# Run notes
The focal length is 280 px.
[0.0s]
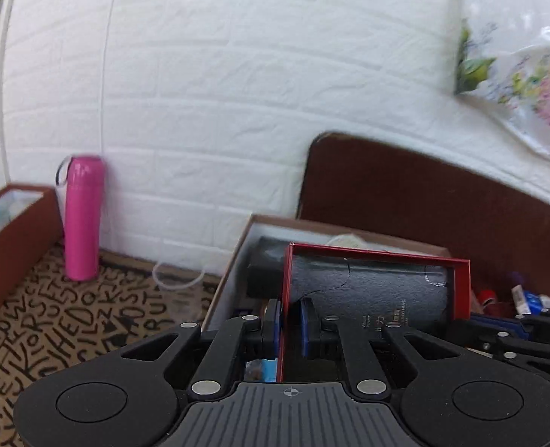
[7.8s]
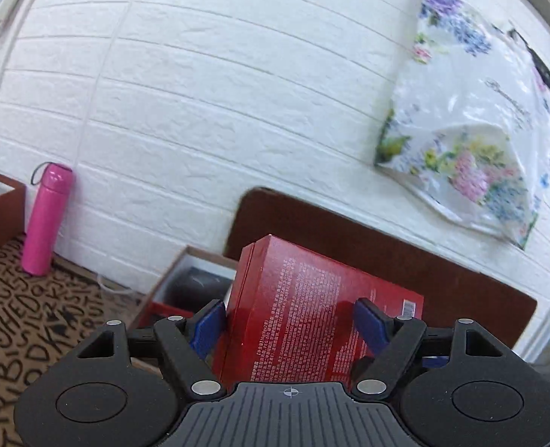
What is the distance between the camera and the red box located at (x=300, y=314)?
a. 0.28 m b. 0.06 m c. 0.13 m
c. 0.13 m
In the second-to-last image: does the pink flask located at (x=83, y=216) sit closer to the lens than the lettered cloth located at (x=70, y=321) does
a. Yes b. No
b. No
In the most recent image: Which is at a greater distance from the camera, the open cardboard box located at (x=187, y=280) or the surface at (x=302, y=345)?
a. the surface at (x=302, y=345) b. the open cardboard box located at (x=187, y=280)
b. the open cardboard box located at (x=187, y=280)
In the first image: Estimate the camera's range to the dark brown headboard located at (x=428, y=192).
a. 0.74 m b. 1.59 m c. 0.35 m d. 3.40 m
c. 0.35 m
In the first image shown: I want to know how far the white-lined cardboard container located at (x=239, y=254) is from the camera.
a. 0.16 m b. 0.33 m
b. 0.33 m
